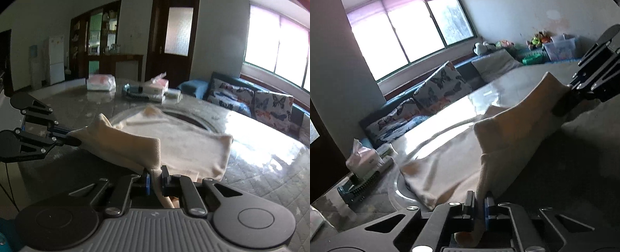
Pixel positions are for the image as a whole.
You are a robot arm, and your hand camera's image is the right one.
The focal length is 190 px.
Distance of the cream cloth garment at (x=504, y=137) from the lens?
About 0.18 m
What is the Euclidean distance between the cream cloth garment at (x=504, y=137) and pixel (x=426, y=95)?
About 2.04 m
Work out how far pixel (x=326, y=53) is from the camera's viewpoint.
About 1.68 m
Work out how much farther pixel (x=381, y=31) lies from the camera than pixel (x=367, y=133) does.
About 0.73 m
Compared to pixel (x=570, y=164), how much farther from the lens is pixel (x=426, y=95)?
About 1.91 m
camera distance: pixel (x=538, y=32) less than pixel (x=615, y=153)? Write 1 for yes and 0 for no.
0
